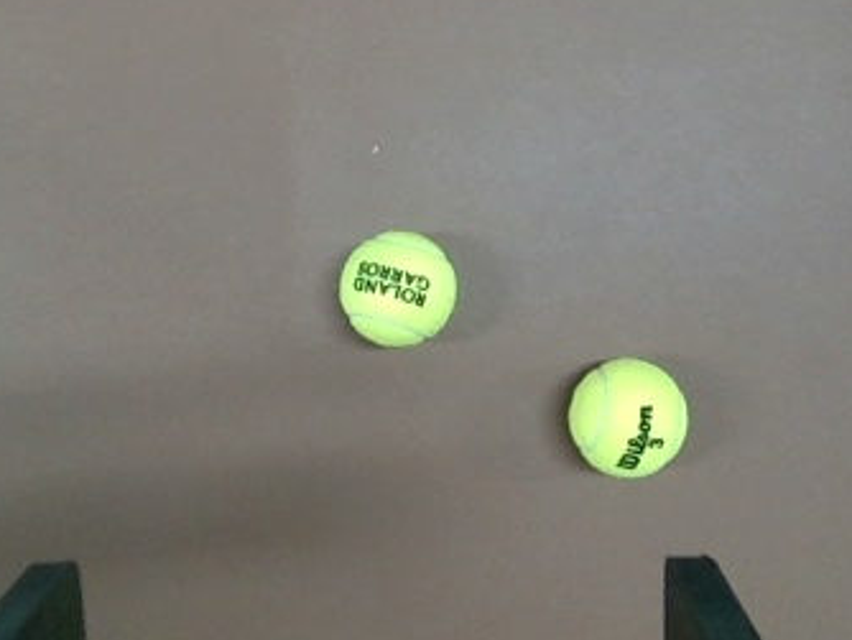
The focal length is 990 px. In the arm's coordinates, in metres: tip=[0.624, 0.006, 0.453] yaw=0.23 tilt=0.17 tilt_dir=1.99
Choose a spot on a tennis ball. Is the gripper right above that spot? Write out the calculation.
Tennis ball: at (396, 289)
Where the gripper would land: (441, 346)
Offset right in the image: about -0.023 m
Offset up in the image: about 0.038 m
Image right, in the arm's axes = (cos(yaw), sin(yaw)) = (cos(0.23), sin(0.23)) = (0.974, 0.228)
Image up, in the arm's axes = (-sin(yaw), cos(yaw)) = (-0.228, 0.974)
Move = offset right * image right + offset up * image up = -0.023 * (0.974, 0.228) + 0.038 * (-0.228, 0.974) = (-0.031, 0.032) m
Goal = tip + move = (0.624, 0.006) + (-0.031, 0.032) = (0.593, 0.038) m
Distance to move = sqrt((-0.031)^2 + 0.032^2) = 0.045 m
Lined up (within 0.02 m)? 0.045 >= 0.02, so no
